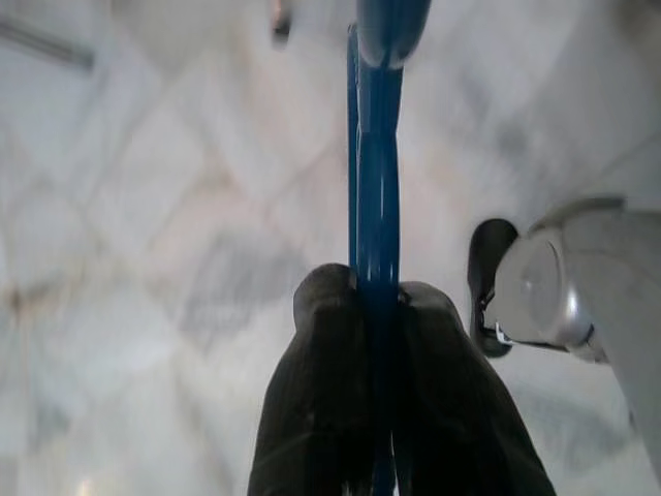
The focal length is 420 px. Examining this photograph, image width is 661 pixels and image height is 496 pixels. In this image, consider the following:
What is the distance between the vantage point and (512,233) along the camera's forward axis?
0.59 metres

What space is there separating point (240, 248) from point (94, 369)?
383 mm

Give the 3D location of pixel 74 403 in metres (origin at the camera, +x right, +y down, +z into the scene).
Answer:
(-0.500, 0.292, 0.802)

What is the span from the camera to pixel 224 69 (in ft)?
2.21

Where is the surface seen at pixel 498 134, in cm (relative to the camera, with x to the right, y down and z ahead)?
(23.4, -16.7, 59.3)

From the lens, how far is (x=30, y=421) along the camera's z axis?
0.83 meters

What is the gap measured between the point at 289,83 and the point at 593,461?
718mm

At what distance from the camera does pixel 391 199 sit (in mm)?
83

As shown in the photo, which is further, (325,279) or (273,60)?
(273,60)

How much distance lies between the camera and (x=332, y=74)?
2.084 ft

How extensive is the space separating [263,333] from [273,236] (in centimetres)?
16.3

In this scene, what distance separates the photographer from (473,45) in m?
0.59

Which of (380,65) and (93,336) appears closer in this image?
(380,65)

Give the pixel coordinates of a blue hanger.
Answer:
(377,207)

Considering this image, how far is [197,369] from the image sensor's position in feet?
2.35

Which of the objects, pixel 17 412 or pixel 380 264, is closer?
pixel 380 264

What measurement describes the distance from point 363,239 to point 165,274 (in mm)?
711

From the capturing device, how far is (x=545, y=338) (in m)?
0.27
